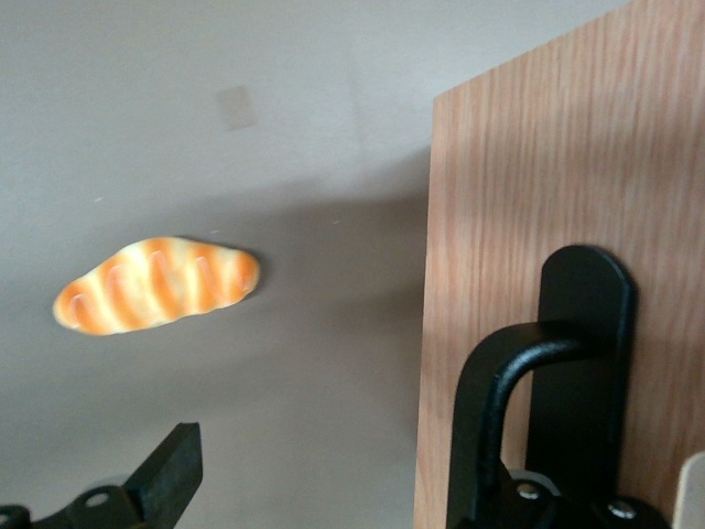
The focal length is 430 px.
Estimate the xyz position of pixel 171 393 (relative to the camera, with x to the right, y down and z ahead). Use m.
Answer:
(-0.148, 0.098, 0.340)

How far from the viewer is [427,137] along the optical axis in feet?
1.205

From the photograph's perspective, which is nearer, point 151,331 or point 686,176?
point 686,176

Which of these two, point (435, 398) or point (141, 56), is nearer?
point (435, 398)

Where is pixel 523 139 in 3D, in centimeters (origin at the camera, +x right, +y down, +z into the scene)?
(5.7, -4.5, 14.5)

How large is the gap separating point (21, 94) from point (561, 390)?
35.7 cm

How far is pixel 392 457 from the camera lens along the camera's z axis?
408mm

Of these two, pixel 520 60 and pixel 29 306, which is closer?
pixel 520 60

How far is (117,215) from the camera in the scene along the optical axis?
309mm

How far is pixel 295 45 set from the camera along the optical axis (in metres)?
0.326

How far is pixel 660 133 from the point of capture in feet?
0.339

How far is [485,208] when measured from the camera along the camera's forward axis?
16.2 centimetres

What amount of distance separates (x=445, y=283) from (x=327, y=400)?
0.233 metres

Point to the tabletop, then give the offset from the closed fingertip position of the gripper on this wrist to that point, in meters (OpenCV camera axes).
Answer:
[165,131], offset (-0.127, -0.154, 0.146)

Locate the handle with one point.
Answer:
(518, 386)

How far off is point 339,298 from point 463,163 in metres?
0.212

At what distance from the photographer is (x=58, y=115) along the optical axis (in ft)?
0.950

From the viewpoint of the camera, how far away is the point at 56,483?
1.071 feet

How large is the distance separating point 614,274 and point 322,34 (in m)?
0.302
